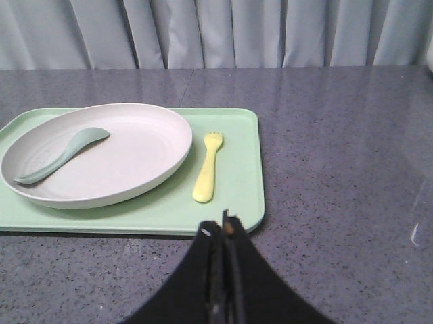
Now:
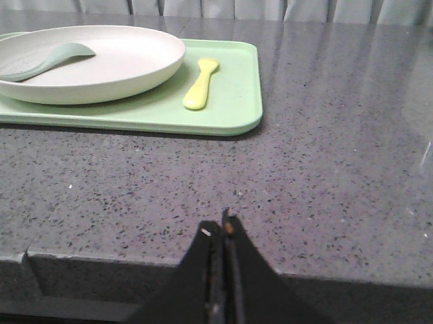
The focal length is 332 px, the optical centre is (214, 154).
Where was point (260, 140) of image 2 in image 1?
[264, 237]
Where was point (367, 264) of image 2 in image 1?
out of view
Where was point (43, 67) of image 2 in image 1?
[65, 158]
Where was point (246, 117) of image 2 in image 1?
[250, 209]
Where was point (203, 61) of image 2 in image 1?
[208, 138]
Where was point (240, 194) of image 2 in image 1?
hidden
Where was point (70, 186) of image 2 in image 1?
[101, 307]
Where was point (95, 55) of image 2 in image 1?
[110, 135]
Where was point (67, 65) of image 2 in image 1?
[85, 151]
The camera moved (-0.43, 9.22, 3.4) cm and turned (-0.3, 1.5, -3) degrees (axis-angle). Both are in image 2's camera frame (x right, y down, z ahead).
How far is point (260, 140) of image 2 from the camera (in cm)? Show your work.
Same point in image 1: (264, 237)
Lens distortion: small
With the camera's turn undone = (264, 237) rotated by (0.3, -1.5, 3) degrees = (251, 237)
Parallax in y = 237 - 140 = 97 px
Pixels from centre = 237 - 154 = 83 px
Depth = (focal length * move down - pixels from centre * move ahead) / parallax = (332 * 9.22 - 83 * 3.4) / 97 = (3061.04 - 282.2) / 97 = 2778.84 / 97 = 28.6 cm
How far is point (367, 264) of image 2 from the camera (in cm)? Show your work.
Same point in image 1: out of view, so can't triangulate
Estimated depth ≈ 17.8 cm
